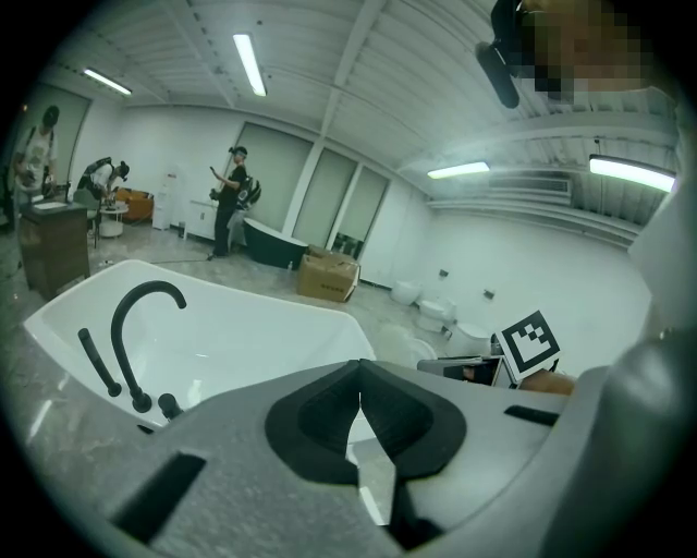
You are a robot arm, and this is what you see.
Between point (440, 280) and point (234, 222), the one closer to the camera is point (234, 222).
Seen from the camera, of point (499, 262) and point (253, 218) the further one is point (253, 218).
The distance from the camera to point (365, 316) comes out to 233 cm.
Point (279, 261) has a depth from the camera of 272 cm.
